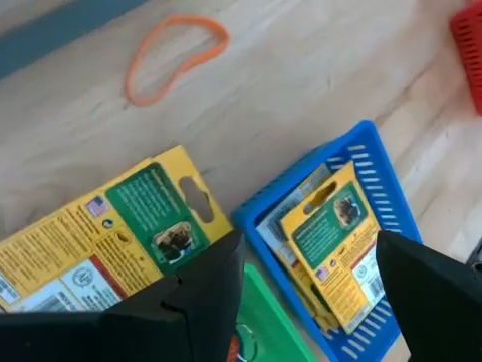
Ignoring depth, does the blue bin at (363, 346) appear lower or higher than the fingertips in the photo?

lower

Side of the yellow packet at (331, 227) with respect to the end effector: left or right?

right

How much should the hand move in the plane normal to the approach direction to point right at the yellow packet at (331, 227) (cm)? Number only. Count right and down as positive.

[2.5, 5.1]

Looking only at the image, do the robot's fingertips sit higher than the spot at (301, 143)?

no

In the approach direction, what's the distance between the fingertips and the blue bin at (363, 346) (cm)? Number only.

8.8

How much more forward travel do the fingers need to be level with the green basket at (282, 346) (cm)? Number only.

6.5

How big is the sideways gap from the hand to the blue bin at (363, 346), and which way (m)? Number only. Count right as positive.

0.050

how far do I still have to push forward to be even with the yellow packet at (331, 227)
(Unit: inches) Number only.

4.3

